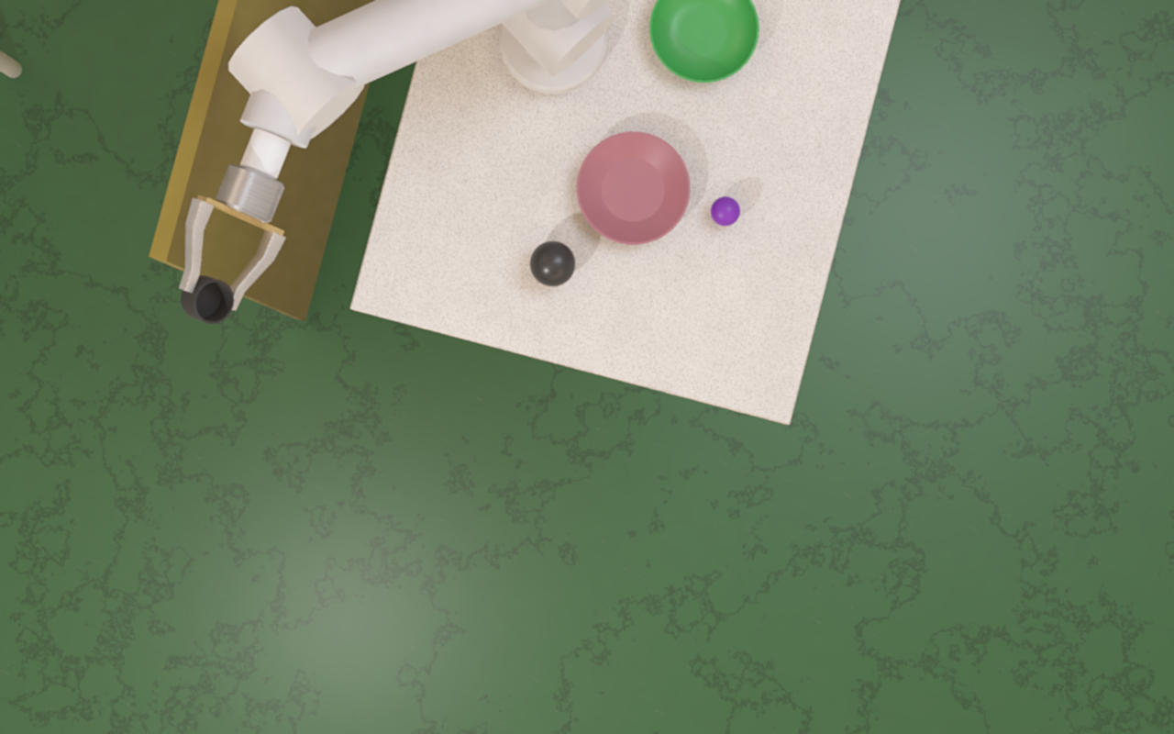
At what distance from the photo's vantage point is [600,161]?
2571 millimetres

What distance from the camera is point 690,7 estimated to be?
2.587 m

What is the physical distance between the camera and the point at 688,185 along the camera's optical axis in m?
2.559

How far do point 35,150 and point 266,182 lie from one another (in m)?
1.356

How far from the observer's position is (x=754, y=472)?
3461 mm

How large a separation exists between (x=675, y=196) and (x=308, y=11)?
59.1 centimetres

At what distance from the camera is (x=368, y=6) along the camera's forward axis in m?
2.251

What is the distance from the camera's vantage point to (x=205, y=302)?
2289mm

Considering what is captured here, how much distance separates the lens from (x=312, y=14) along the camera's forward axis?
281.3cm

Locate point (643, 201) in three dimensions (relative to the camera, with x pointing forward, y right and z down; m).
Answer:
(2.578, 0.070, -0.206)

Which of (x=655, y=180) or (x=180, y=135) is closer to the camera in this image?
(x=655, y=180)

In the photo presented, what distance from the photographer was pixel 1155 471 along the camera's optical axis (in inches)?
136.25

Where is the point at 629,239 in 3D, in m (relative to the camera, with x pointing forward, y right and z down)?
(2.560, 0.053, -0.158)

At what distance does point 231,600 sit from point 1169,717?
1.572m

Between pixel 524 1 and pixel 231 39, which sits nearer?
pixel 524 1

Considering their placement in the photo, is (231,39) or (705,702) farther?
(705,702)

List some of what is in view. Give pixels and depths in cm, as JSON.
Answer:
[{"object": "bowl", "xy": [703, 37], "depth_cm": 258.6}]

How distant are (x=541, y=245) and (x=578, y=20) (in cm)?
31.0
